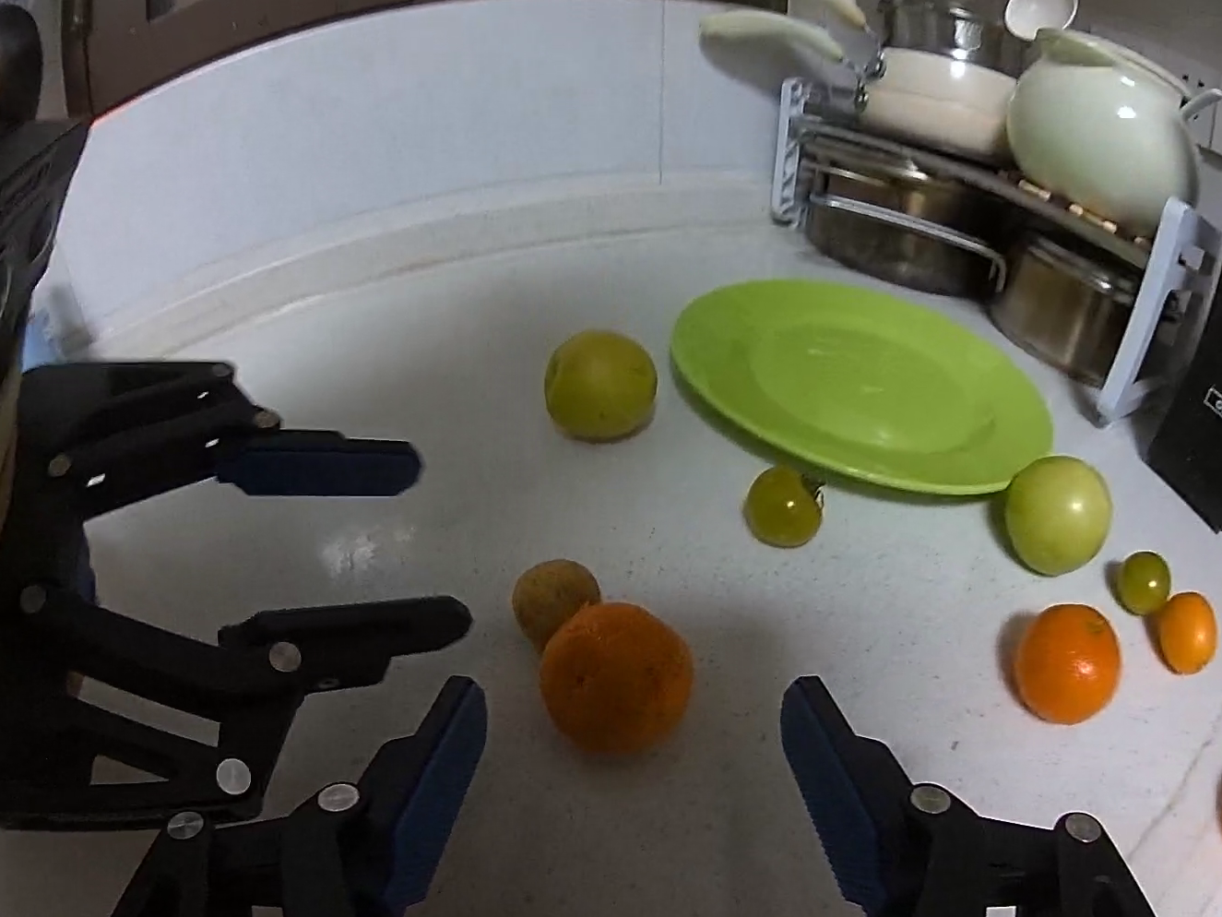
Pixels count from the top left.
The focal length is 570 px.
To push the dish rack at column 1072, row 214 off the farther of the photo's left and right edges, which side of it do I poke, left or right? right
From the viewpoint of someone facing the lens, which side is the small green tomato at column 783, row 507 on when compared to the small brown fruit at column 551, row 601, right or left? left
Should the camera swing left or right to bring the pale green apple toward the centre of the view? right
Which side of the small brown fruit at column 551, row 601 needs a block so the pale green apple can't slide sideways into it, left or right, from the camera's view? right
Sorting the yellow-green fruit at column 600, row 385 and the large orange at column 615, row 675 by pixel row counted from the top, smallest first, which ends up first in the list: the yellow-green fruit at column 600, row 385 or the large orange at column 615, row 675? the yellow-green fruit
